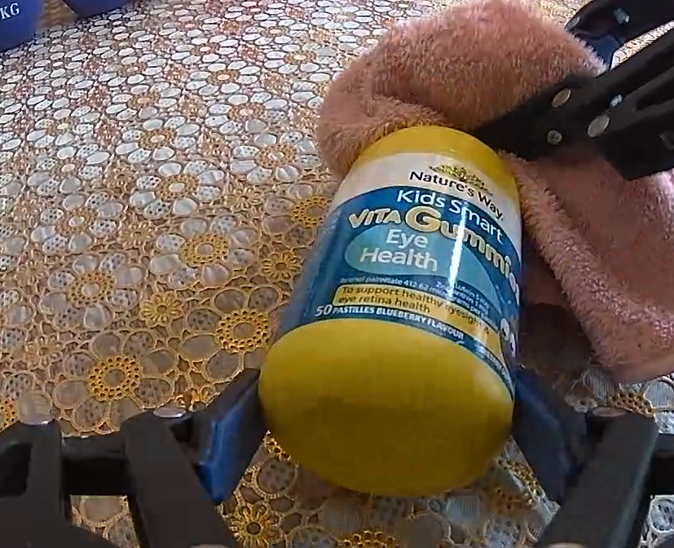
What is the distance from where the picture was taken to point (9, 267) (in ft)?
0.791

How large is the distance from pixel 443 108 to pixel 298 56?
0.194 metres

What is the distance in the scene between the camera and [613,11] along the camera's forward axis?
19.1cm

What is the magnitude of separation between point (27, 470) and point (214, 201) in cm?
19.0

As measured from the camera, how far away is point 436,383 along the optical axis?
122 millimetres

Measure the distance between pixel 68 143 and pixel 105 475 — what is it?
0.256 m

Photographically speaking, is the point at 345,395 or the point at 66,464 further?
the point at 345,395

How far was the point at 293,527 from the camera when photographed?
165 mm

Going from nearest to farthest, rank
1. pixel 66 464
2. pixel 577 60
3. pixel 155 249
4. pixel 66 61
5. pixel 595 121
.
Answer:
pixel 66 464 < pixel 595 121 < pixel 577 60 < pixel 155 249 < pixel 66 61

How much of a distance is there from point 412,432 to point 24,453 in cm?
7.8

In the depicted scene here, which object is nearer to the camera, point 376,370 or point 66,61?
point 376,370

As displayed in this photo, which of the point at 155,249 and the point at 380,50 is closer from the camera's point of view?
the point at 380,50

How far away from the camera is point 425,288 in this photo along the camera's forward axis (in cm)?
13.5

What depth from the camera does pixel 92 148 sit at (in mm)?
300

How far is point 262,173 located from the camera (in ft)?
0.913

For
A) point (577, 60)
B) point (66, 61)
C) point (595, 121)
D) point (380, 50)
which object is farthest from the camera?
point (66, 61)

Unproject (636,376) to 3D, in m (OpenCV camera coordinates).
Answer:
(0.094, 0.034, 0.175)

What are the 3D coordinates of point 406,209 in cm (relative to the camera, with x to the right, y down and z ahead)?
(1.8, -1.7, 15.5)

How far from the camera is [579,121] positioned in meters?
0.166

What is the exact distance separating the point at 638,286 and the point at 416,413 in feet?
0.316

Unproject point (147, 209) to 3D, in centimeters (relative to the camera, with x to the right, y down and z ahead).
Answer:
(-8.5, -2.8, 26.4)

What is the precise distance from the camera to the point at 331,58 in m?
0.358

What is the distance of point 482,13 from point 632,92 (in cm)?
6.4
